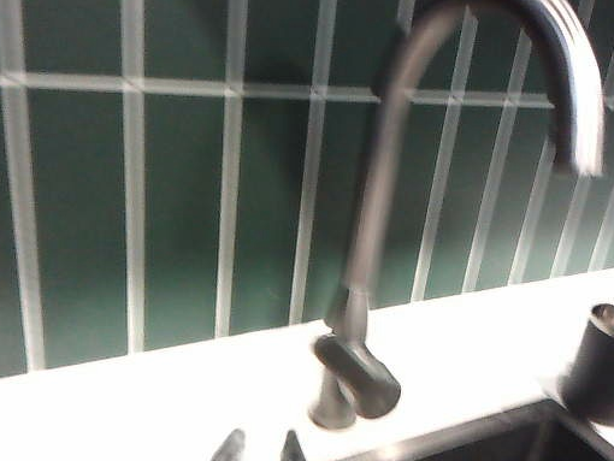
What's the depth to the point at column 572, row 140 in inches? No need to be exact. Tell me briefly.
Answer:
I'd estimate 10 in.
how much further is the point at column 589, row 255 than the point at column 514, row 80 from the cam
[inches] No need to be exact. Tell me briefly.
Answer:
7 in behind.
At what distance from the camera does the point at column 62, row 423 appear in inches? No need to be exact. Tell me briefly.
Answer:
The camera is 18 in from the point at column 62, row 423.
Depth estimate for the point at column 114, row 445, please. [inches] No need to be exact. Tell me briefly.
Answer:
It's roughly 18 in from the lens.
